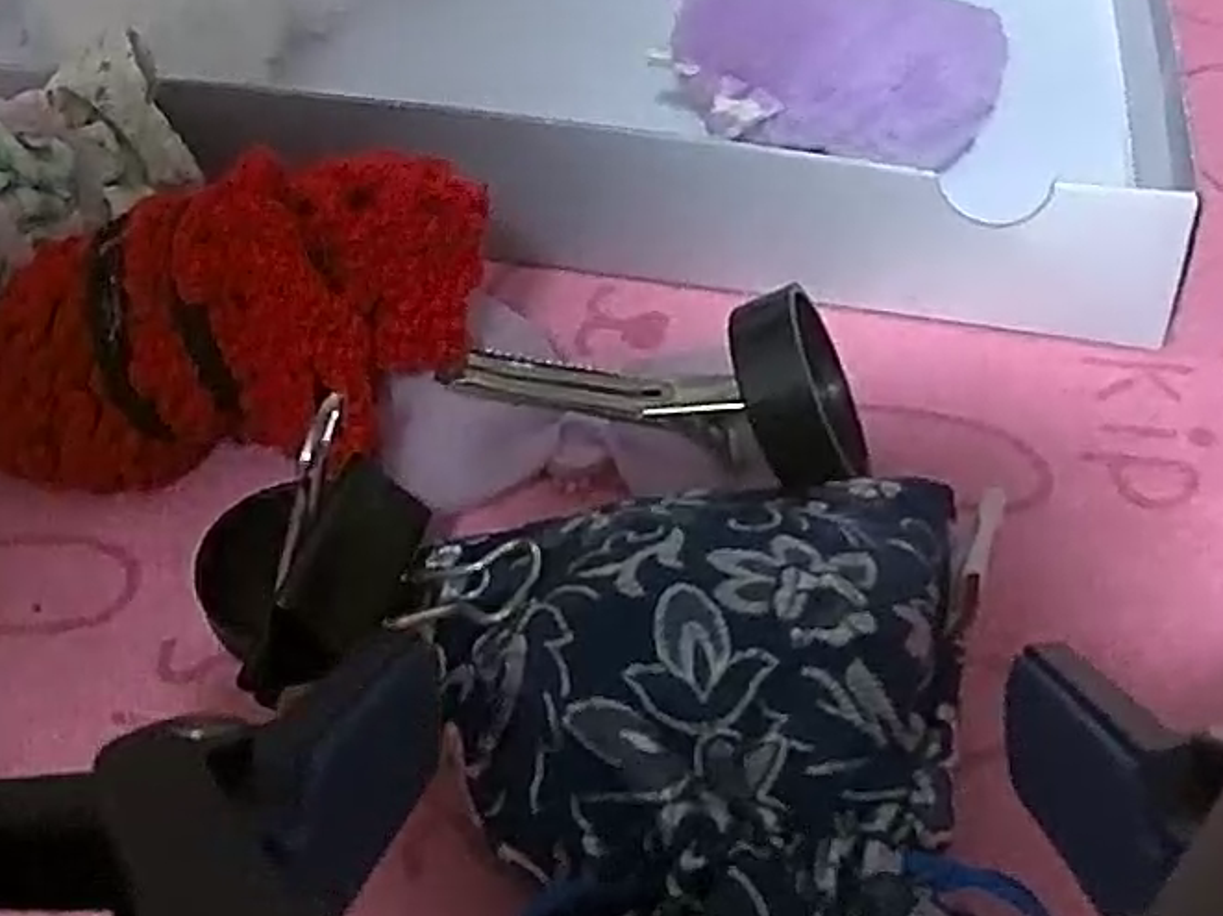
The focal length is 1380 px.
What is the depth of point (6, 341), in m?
0.195
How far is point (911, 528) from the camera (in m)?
0.185
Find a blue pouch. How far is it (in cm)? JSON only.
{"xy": [735, 726], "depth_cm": 15.3}
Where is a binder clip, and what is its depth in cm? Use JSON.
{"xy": [337, 541], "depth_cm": 18.4}
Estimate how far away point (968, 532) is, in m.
0.211
